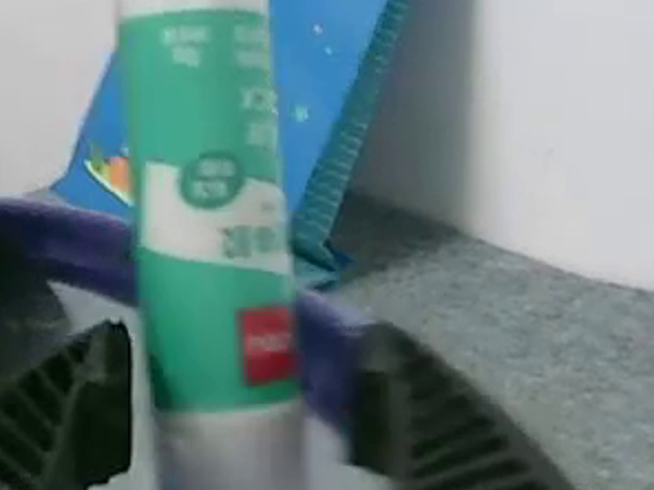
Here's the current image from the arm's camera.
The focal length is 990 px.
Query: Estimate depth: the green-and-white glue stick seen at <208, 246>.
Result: 12cm
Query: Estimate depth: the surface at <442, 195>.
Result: 58cm
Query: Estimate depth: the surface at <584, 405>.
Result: 44cm
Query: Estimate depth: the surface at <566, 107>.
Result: 50cm
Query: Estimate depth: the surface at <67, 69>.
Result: 82cm
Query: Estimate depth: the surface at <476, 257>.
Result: 56cm
